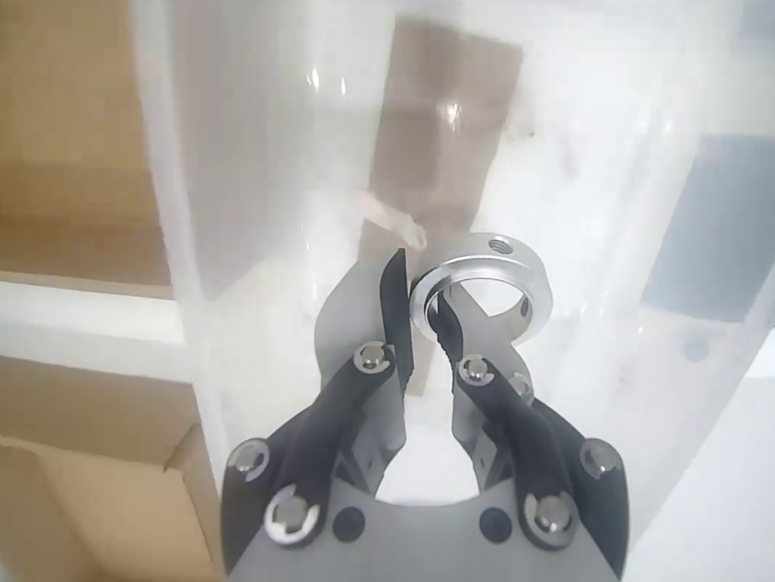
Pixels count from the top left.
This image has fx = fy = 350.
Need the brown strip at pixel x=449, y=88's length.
92 mm
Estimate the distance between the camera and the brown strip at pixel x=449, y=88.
169 mm
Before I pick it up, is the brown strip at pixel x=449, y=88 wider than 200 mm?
No
